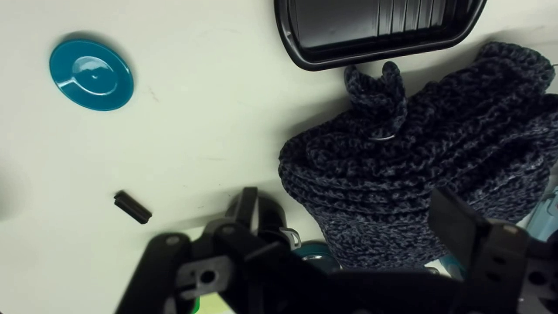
Q: Can you tell if pixel (36, 187) is closer to the camera than the black tray seen at (335, 25)?
A. Yes
B. No
A: B.
Q: Depth to pixel (454, 100), please.
A. 17 inches
B. 58 inches
C. 110 inches
D. 31 inches
A: A.
Q: Which has the larger depth value, pixel (481, 119) or pixel (28, 213)?
A. pixel (28, 213)
B. pixel (481, 119)
A: A.
Q: Determine the distance from pixel (28, 213) to the black tray seen at (335, 25).
A. 14 inches
B. 23 inches
A: B.
Q: What's the z-distance of pixel (538, 207) from the camera?
A. 26 inches
B. 16 inches
C. 10 inches
D. 6 inches
A: A.
Q: closest to cam between pixel (4, 199) and pixel (94, 299)?
A. pixel (94, 299)
B. pixel (4, 199)
A: B.
